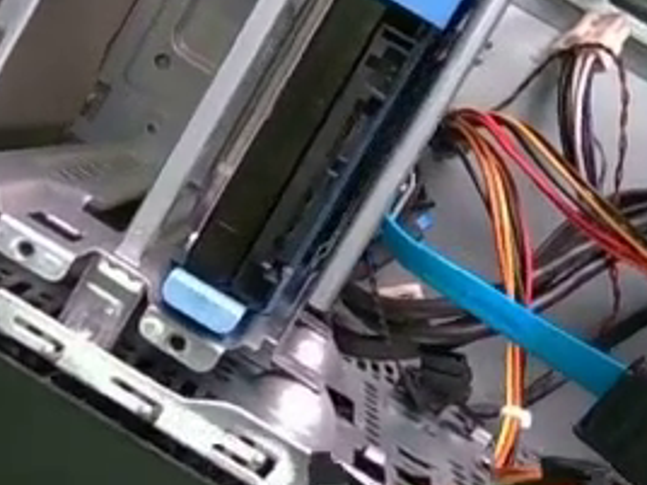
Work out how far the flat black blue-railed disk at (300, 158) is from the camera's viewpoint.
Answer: 7.5in or so.
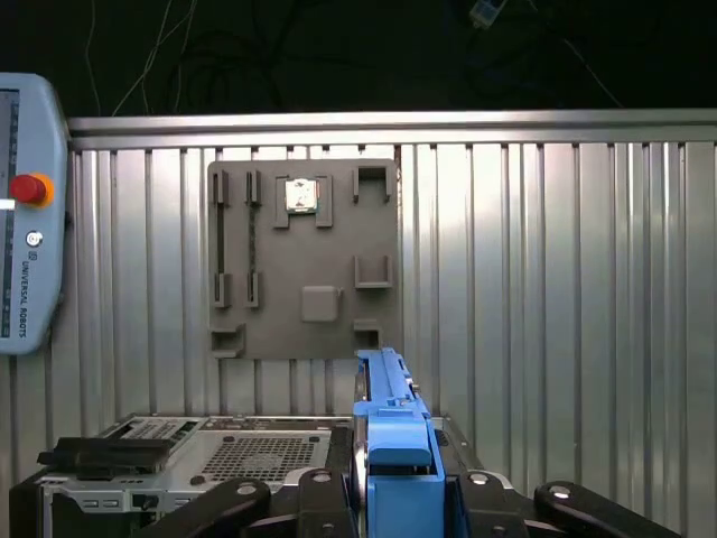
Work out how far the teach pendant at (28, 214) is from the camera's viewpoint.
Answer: 18.0in or so.
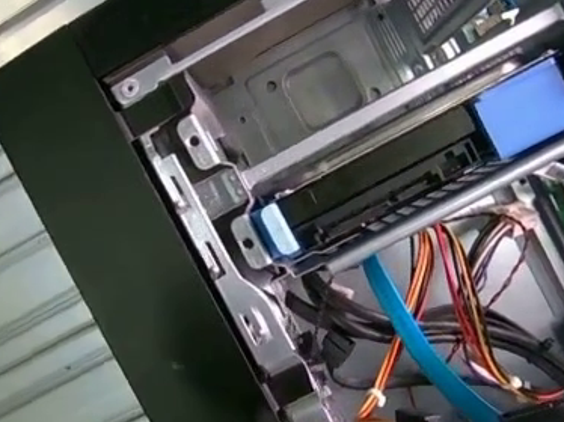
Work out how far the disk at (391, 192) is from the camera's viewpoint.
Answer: 7.5in or so.
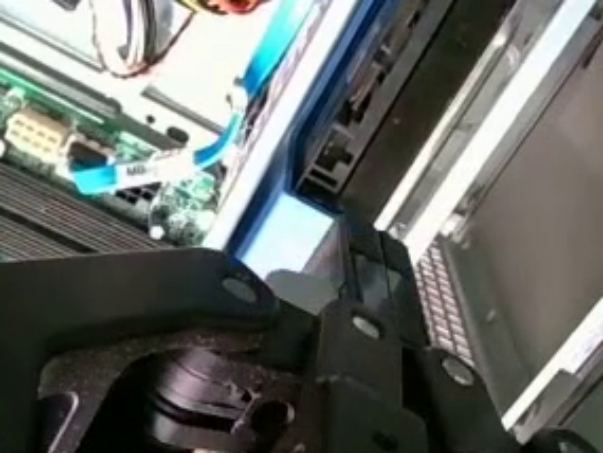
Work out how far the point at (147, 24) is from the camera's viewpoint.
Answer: 11.4in or so.
